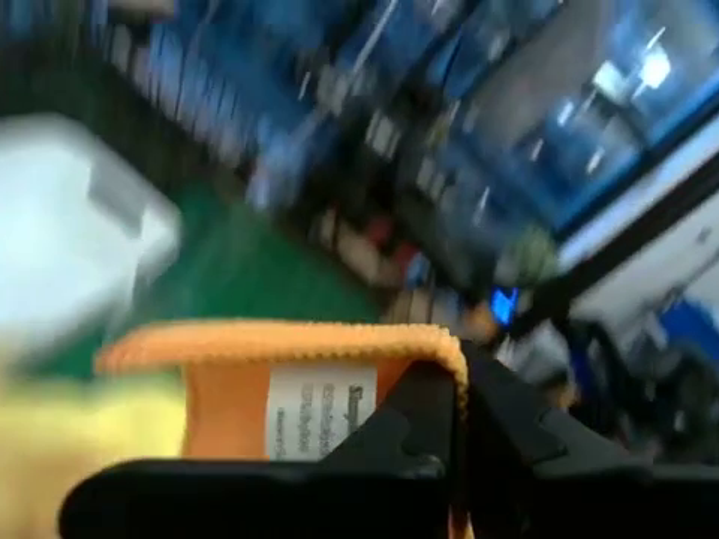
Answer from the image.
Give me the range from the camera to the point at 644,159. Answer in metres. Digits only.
3.083

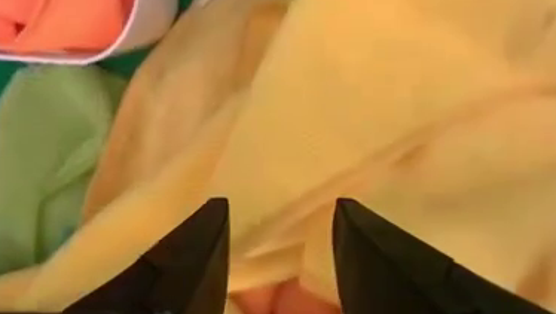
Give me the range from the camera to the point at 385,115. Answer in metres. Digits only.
0.160

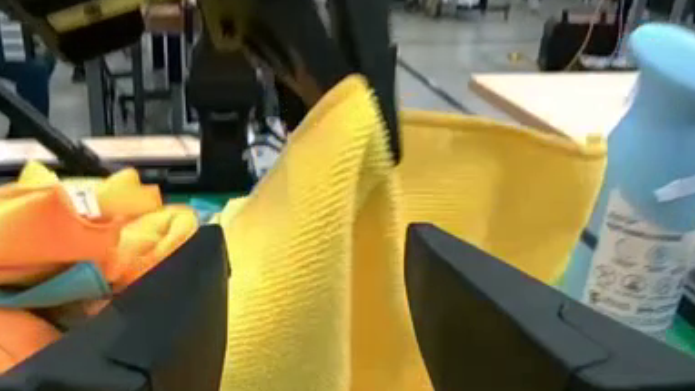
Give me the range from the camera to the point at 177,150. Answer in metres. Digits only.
0.739

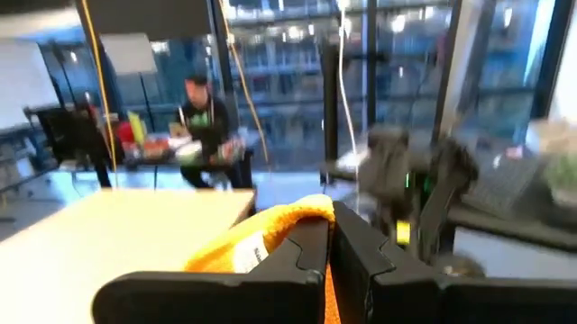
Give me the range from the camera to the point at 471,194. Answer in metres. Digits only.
0.815

